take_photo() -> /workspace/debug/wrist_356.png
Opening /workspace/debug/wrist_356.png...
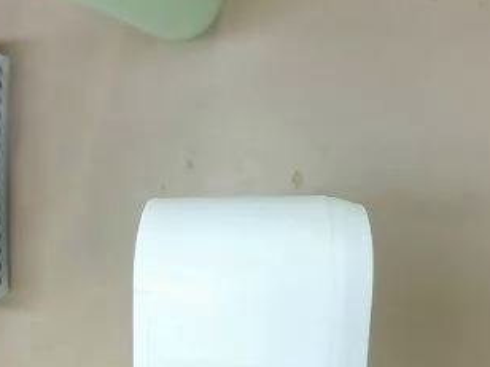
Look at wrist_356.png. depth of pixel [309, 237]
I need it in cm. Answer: 10.4
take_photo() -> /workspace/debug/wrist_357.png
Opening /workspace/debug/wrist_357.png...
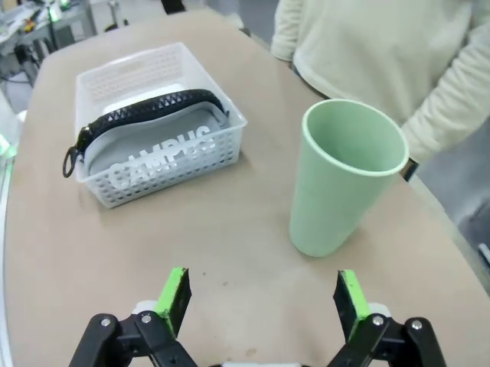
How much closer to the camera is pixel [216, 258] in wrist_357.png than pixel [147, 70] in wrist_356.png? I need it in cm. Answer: 6.4
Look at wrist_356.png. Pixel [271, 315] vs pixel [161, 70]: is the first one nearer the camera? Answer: yes
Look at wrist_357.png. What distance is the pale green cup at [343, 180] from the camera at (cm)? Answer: 18.2
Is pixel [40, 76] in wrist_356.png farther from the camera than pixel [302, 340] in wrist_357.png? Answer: yes
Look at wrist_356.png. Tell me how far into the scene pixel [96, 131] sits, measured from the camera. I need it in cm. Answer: 37.0
